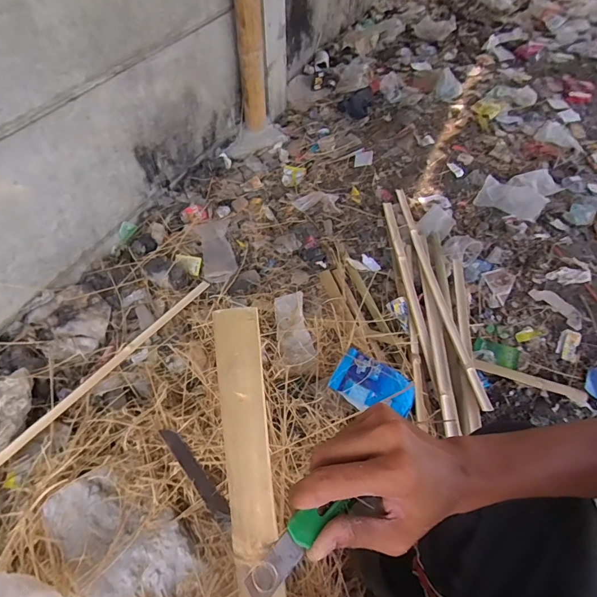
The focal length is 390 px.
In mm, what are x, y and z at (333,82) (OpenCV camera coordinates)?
(163, -1011, 1933)

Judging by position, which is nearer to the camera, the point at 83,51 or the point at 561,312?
the point at 83,51

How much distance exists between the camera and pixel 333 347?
40.89 inches

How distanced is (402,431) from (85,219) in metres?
1.182

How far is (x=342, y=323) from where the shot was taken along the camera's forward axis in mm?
1048

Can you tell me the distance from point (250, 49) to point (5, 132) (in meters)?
0.915

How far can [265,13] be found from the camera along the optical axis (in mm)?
1506

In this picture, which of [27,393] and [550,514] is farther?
[27,393]

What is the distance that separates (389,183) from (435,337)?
0.706 metres

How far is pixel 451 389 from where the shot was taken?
0.934 m

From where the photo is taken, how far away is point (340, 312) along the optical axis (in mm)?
1073

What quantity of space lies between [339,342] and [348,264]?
0.995 ft

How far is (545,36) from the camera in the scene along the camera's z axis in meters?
2.079

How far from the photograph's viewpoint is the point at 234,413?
24.1 cm

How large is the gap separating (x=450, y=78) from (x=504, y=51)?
0.346 metres

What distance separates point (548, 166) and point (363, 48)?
1185 mm

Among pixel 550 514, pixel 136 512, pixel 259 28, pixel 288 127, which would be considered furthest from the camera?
pixel 288 127

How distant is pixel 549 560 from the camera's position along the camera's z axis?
365mm

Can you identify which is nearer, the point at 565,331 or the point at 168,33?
the point at 565,331

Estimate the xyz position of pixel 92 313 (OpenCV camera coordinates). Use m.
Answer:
(-0.581, 0.045, 1.099)

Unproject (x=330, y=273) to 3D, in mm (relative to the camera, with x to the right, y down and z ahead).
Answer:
(94, -70, 1171)

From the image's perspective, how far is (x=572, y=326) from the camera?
42.21 inches

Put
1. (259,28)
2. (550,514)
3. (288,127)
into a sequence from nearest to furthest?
1. (550,514)
2. (259,28)
3. (288,127)
